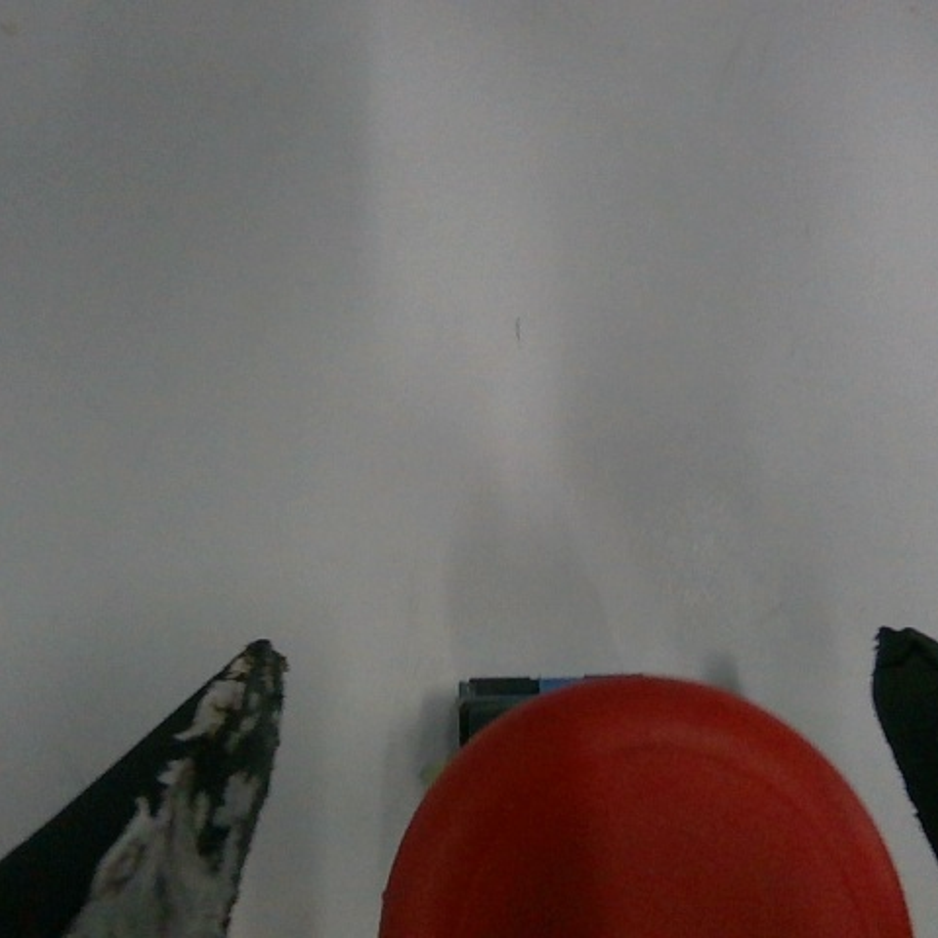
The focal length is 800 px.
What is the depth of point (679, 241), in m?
0.15
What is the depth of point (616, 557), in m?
0.13
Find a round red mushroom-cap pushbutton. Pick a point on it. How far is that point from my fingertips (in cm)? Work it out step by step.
Where the fingertips would meet: at (587, 665), depth ≈ 10.0 cm
Round red mushroom-cap pushbutton: at (626, 806), depth ≈ 6.8 cm
Forward = object depth - fingertip depth = 6.8 - 10.0 = -3.2 cm
Right of the fingertips ≈ 0.0 cm
Down from the fingertips ≈ 0.5 cm
Straight-line distance = sqrt(forward^2 + right^2 + down^2) = sqrt((-3.2)^2 + 0.0^2 + 0.5^2) = 3.2 cm
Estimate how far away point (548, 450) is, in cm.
13.5
